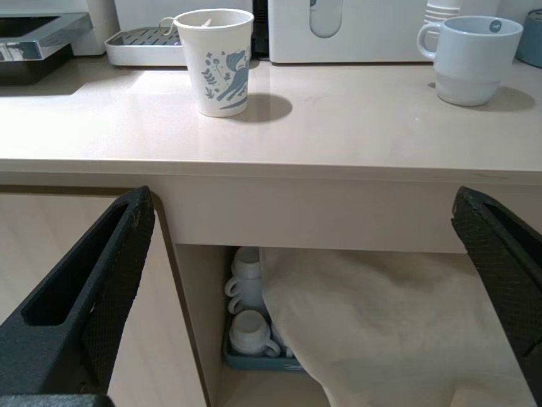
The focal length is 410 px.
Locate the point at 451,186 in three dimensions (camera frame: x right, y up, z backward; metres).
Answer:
(0.156, 0.015, -0.354)

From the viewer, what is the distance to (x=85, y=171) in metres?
0.369

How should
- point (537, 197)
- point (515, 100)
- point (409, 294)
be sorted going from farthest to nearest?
point (409, 294) → point (515, 100) → point (537, 197)

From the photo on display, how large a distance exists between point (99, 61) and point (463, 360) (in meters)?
0.717

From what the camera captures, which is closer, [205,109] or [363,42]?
[205,109]

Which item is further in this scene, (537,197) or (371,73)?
(371,73)

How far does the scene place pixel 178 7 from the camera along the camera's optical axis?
57.6 centimetres

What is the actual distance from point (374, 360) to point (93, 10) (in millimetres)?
665

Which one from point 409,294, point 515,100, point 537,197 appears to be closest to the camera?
point 537,197

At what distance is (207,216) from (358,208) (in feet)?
0.474

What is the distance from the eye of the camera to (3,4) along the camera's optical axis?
0.544 metres

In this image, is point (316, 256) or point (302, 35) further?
point (316, 256)

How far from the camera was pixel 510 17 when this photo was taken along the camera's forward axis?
0.581 m

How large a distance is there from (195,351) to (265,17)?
457 mm

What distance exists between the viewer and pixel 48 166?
0.369 metres

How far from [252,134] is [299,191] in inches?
2.94

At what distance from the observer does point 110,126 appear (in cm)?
41.5

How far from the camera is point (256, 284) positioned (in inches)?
27.66

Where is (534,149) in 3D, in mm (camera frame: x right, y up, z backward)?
(237, 48, -365)

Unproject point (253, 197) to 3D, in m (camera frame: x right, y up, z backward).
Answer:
(-0.016, 0.006, -0.377)

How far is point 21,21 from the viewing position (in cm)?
52.5

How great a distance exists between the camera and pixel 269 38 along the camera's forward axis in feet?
1.737

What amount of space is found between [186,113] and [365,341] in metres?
0.454
